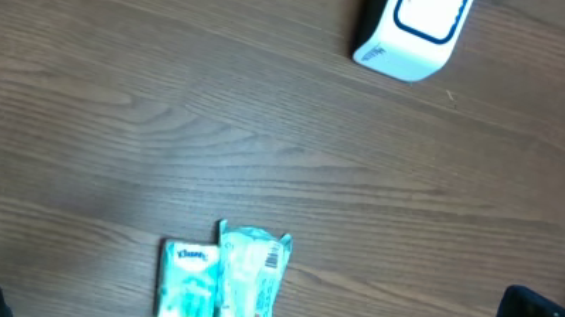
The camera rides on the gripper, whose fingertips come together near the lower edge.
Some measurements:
What side-to-side motion aligns the claw with the teal packet at (x=254, y=252)?
Answer: 0.021 m right
Determine the axial distance between the fingertips and the teal packet at (x=254, y=252).
Answer: 0.284 m
